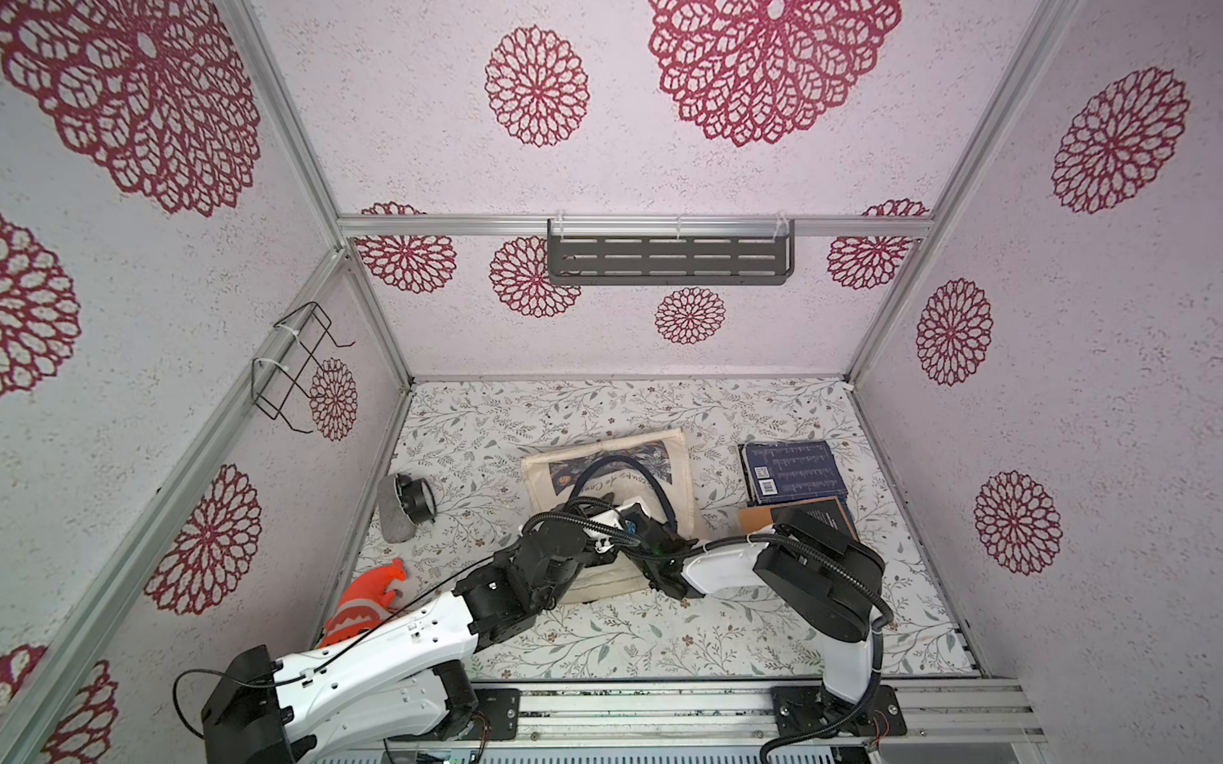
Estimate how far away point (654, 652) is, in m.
0.817
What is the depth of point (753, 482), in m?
0.984
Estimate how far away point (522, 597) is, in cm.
56.6
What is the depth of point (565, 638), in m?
0.832
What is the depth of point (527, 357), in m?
1.231
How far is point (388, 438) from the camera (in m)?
1.177
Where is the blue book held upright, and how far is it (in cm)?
(771, 469), 99.6 cm
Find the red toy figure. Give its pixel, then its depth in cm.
(367, 600), 79.9 cm
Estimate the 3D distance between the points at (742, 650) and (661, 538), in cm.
27.6
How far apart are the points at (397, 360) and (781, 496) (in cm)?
96.9
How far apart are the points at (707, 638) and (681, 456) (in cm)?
32.8
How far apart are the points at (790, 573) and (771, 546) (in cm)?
4.5
